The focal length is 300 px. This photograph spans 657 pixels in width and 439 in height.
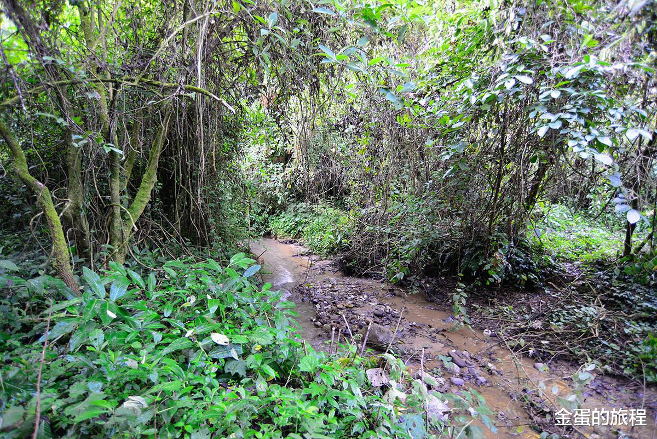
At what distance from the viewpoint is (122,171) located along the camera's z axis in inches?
114

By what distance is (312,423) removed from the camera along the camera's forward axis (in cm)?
139

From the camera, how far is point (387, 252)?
526 centimetres

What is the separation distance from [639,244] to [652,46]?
6.66ft

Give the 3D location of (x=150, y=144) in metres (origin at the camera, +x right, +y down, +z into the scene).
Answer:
(-1.97, -0.83, 3.31)

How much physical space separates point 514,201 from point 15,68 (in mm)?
4702

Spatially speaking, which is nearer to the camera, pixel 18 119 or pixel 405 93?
pixel 18 119

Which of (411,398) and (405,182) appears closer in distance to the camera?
(411,398)

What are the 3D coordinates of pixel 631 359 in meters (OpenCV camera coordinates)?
(2.53, 1.16, 2.50)

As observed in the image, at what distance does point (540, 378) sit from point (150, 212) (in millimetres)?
4259

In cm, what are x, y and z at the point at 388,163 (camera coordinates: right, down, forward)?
(94, -87, 467)

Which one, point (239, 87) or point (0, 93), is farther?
point (239, 87)

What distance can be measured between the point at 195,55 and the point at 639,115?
366 centimetres

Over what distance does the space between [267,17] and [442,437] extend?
11.5ft

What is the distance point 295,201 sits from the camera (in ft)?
31.0

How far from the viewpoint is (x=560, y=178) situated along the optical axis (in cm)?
338

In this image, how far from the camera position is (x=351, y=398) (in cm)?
168

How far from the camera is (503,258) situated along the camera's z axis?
13.1 ft

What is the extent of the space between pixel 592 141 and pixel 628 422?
6.82ft

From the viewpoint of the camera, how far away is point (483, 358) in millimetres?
3006

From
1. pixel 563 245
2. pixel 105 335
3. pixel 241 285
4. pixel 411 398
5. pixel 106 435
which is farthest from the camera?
pixel 563 245

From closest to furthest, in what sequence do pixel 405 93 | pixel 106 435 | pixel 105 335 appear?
1. pixel 106 435
2. pixel 105 335
3. pixel 405 93

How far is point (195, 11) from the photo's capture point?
2.71 m
